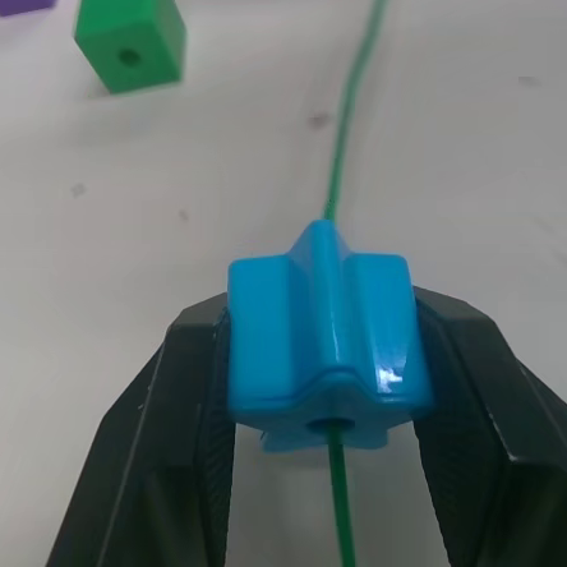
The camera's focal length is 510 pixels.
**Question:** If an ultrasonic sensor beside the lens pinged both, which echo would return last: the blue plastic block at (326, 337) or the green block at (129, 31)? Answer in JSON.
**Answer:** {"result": "the green block"}

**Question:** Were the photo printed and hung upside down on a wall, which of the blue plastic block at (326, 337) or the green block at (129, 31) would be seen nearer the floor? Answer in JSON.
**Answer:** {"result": "the green block"}

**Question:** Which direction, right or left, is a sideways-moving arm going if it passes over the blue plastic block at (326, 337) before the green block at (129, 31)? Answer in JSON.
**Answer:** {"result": "left"}

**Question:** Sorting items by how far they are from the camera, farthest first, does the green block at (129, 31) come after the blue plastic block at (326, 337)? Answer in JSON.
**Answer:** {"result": "no"}

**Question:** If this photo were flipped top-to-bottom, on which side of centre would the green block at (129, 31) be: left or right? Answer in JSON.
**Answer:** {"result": "left"}

